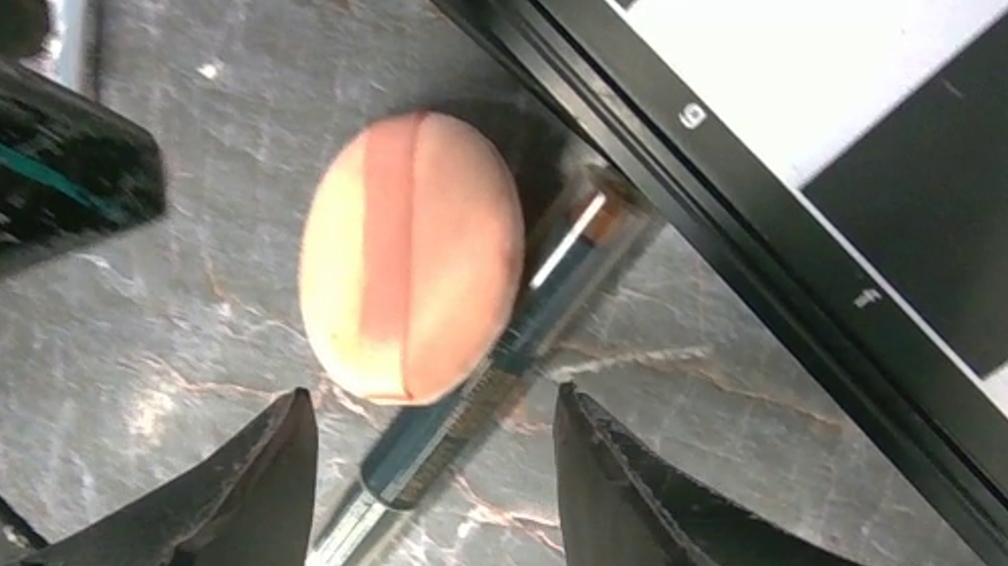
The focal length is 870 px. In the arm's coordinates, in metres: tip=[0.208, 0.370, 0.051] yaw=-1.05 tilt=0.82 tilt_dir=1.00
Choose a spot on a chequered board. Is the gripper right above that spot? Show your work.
Chequered board: pixel (972, 13)
Spot straight below the gripper: (497, 373)
Error right in the picture ≈ 0.075 m
Error up in the picture ≈ 0.062 m
Picture right, in the arm's axes = (cos(yaw), sin(yaw)) = (cos(-1.05), sin(-1.05)) = (0.498, -0.867)
Picture up, in the arm's axes = (-sin(yaw), cos(yaw)) = (0.867, 0.498)
Move = error right × picture right + error up × picture up = 0.075 × (0.498, -0.867) + 0.062 × (0.867, 0.498) = (0.091, -0.034) m
Goal = tip + move = (0.208, 0.370) + (0.091, -0.034) = (0.299, 0.336) m
Length of the move = √(0.091² + (-0.034)²) = 0.097 m
Lined up (within 0.02 m)? 0.097 ≥ 0.02, so no
